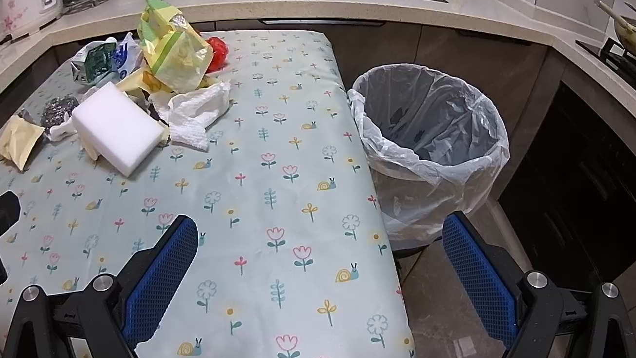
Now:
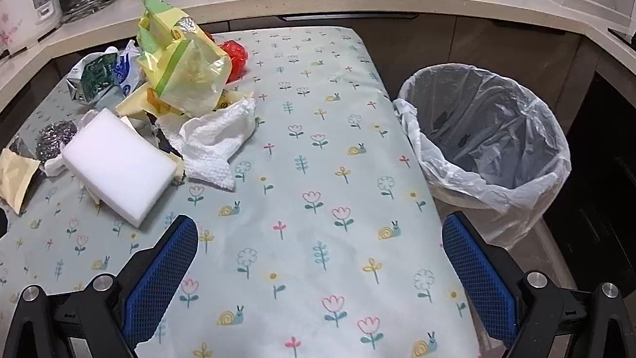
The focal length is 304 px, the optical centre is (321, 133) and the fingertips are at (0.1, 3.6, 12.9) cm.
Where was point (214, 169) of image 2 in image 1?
[193, 133]
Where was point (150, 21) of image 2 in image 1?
[150, 15]
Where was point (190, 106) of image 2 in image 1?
[178, 84]
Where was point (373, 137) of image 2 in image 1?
[324, 118]
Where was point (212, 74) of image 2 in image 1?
[197, 59]
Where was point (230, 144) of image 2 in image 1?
[208, 116]
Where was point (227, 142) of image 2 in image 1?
[205, 115]
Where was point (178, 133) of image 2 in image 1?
[167, 105]
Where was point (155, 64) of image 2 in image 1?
[152, 49]
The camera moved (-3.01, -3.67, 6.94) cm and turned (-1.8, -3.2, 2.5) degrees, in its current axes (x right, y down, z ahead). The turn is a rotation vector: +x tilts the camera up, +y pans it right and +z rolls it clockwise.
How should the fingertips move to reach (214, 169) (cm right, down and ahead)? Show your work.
Same point in image 1: (193, 133)
Lens distortion: small
With the camera's turn undone = (193, 133) rotated by (1.8, 3.2, -2.5) degrees = (212, 129)
Shift in y = 129 - 169 = -40 px
Pixels from centre = 129 - 133 = -4 px
Depth = (focal length * move down - pixels from centre * move ahead) / shift = (304 * (-3.67) - (-4) * 6.94) / (-40) = (-1115.68 - (-27.76)) / (-40) = -1087.92 / (-40) = 27.2 cm
Right of the camera: about -10.1 cm
Down from the camera: about 3.4 cm
From the fingertips = (right, down, depth) - fingertips = (-10.1, 3.4, 27.2) - (0.1, 3.6, 12.9) = (-10.2, -0.2, 14.3) cm
Between the fingers? no
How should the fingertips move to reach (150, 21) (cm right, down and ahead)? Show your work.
Same point in image 1: (150, 15)
Lens distortion: too large to triangulate
Estimated depth: about 26.1 cm
Right of the camera: about -17.6 cm
Down from the camera: about -11.5 cm
From the fingertips = (right, down, depth) - fingertips = (-17.6, -11.5, 26.1) - (0.1, 3.6, 12.9) = (-17.7, -15.1, 13.2) cm
Between the fingers? no
